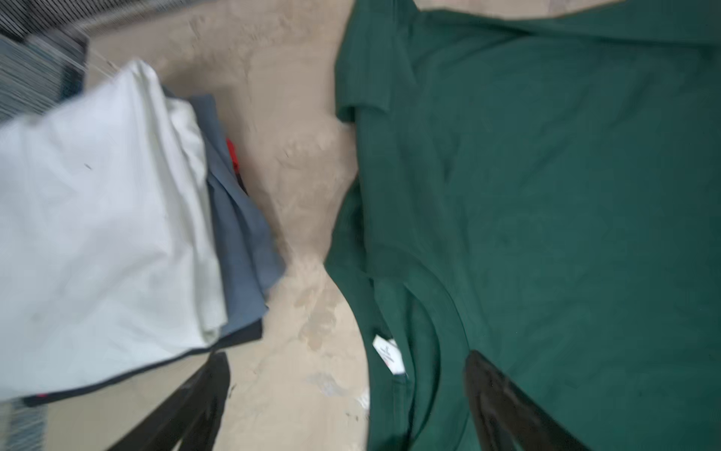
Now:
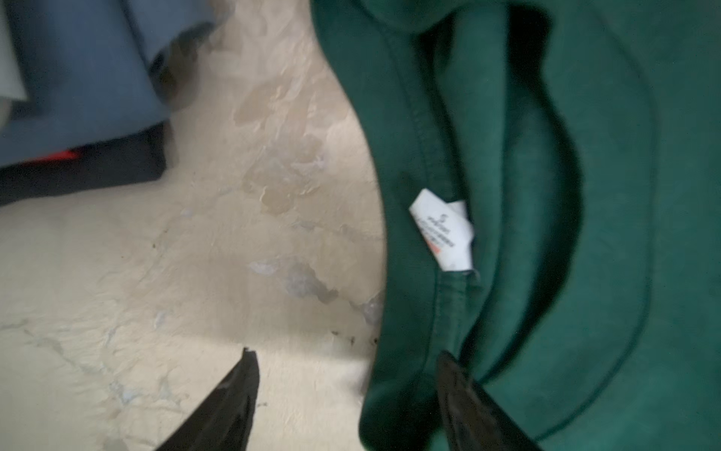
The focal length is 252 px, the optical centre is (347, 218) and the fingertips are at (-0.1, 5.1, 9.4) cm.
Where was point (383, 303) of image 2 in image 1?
[369, 394]
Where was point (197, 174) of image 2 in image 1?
[276, 333]
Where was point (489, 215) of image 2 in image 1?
[404, 347]
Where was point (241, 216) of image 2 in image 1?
[298, 353]
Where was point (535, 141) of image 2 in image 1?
[419, 310]
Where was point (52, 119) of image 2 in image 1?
[228, 322]
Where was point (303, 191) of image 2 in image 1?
[326, 337]
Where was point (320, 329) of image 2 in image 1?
[340, 412]
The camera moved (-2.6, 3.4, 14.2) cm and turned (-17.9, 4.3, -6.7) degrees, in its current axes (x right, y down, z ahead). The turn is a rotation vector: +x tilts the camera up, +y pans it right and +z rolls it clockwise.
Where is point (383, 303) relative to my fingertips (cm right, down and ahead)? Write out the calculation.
Match in image 1: (369, 394)
Lens distortion: small
With the camera's turn undone = (369, 394) rotated by (17.9, -4.3, 6.7) degrees = (335, 295)
Shift in x = 335 - 383 = -48 px
Pixels from centre = 335 - 347 = -12 px
Depth = (focal length * move right - pixels from centre * move ahead) / shift = (252 * (-2.6) - (-12) * 14.2) / (-48) = (-655.2 - (-170.4)) / (-48) = -484.8 / (-48) = 10.1 cm
Right of the camera ≈ 1.4 cm
Down from the camera ≈ 3.2 cm
Offset = (right, down, depth) - fingertips = (1.4, 3.2, 10.1) - (-0.1, 5.1, 9.4) = (1.5, -1.9, 0.7) cm
Would the fingertips close on that exact spot? maybe
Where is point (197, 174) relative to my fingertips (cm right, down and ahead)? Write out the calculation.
Match in image 1: (276, 333)
Lens distortion: small, but non-square pixels can throw off triangulation
Depth ≈ 11.4 cm
Right of the camera ≈ -6.8 cm
Down from the camera ≈ -1.8 cm
Offset = (right, down, depth) - fingertips = (-6.8, -1.8, 11.4) - (-0.1, 5.1, 9.4) = (-6.7, -6.9, 2.0) cm
Would the fingertips close on that exact spot? no
